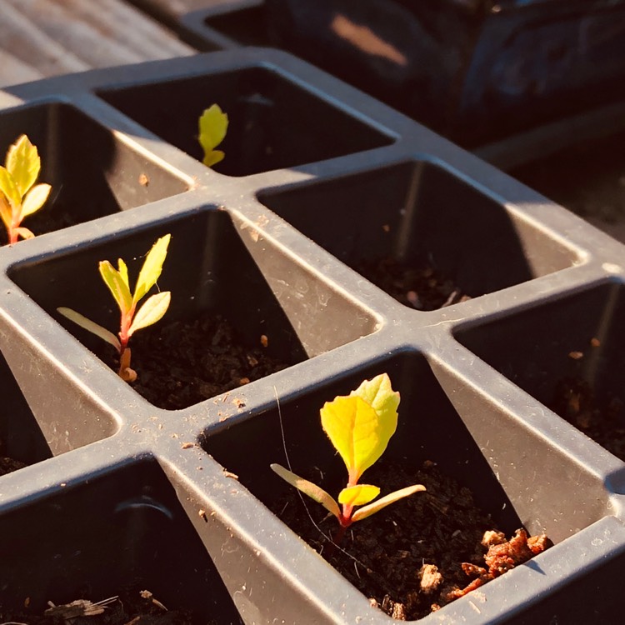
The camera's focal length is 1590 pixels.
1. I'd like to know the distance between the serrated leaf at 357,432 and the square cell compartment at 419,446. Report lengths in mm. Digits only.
32
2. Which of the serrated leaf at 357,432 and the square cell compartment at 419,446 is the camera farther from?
square cell compartment
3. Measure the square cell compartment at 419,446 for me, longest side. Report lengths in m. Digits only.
0.052
